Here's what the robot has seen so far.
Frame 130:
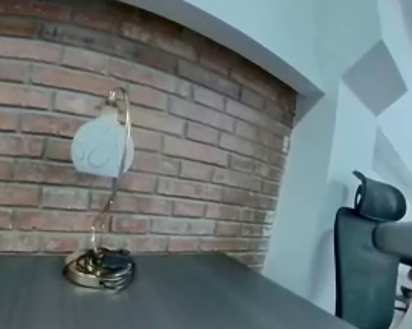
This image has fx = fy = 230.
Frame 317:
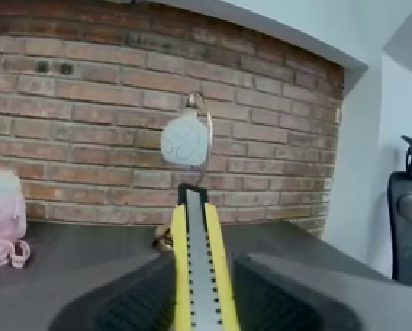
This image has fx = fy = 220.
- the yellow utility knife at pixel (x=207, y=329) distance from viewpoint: 0.094 metres
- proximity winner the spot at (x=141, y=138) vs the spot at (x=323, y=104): The spot at (x=141, y=138)
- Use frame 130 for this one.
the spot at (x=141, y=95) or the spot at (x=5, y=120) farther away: The spot at (x=141, y=95)
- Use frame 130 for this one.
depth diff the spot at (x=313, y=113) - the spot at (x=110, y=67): 0.322 metres
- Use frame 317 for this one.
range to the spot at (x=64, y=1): 0.461 metres
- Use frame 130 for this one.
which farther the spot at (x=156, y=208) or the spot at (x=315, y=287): The spot at (x=315, y=287)
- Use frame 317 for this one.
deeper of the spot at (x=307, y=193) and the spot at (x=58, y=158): The spot at (x=307, y=193)
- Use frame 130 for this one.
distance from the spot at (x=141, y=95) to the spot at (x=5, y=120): 0.340 metres
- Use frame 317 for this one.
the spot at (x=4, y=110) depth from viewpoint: 0.466 metres
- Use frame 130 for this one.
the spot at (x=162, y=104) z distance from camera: 0.652 metres
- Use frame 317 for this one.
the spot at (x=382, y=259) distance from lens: 0.832 metres
